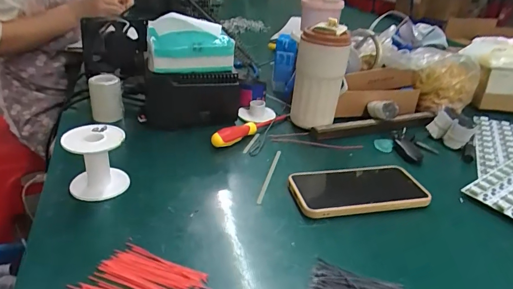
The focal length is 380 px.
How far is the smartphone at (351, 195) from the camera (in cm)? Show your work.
Edges: (292, 197), (423, 186)
Physical size parallel to the image plane ≈ 16.7 cm
Size in the image = √((423 − 292)² + (197 − 186)²) = 131 px
Depth = focal length × physical size ÷ size in the image = 380 × 16.7 ÷ 131 = 48.4 cm
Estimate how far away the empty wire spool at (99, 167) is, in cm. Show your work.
Edges: (95, 124), (95, 201)
Physical size parallel to the image plane ≈ 9.0 cm
Size in the image = 201 − 124 = 77 px
Depth = focal length × physical size ÷ size in the image = 380 × 9.0 ÷ 77 = 44.4 cm
